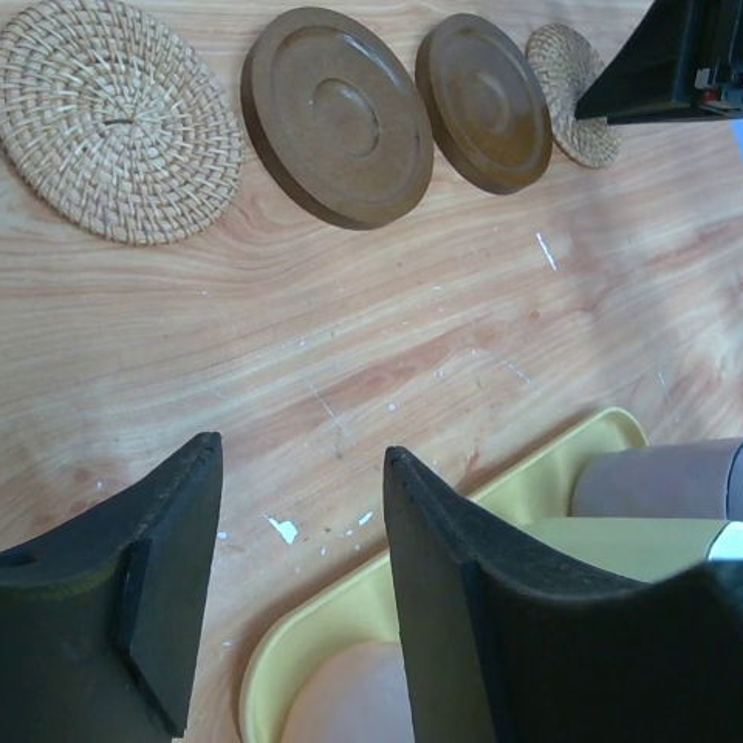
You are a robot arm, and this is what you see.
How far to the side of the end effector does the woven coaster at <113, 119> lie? 7.5 centimetres to the left
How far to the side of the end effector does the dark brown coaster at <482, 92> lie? 10.1 centimetres to the right
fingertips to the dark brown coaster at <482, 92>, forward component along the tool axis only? ~28.1 centimetres
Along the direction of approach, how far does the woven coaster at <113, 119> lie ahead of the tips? ~13.9 centimetres
